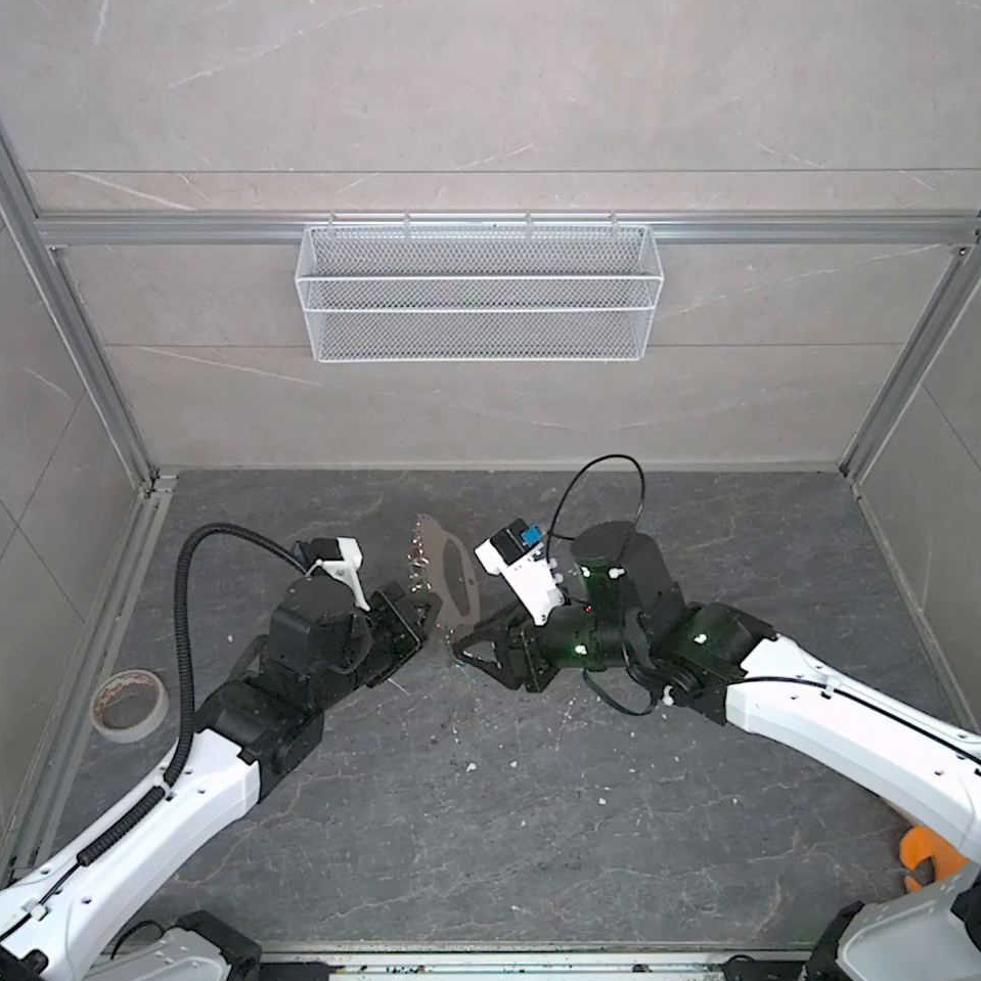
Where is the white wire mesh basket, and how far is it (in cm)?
(554, 301), 89.7 cm
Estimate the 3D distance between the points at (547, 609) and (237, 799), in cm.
30.3
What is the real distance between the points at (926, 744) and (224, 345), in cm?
97.5
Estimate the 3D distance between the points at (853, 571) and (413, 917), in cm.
79.0
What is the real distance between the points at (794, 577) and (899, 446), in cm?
29.7
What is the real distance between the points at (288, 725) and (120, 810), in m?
0.126
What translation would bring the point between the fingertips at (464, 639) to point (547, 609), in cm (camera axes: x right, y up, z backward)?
7.6, 3.8, 6.9
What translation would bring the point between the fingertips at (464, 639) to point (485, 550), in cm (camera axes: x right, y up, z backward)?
1.9, 9.1, 6.9
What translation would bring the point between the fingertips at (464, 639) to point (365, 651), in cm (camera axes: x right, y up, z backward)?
-8.2, 0.8, 12.5
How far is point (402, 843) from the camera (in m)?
0.855
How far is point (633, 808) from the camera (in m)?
0.879
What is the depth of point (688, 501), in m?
1.187
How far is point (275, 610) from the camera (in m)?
0.578
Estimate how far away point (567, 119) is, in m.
0.842
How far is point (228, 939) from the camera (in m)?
0.668
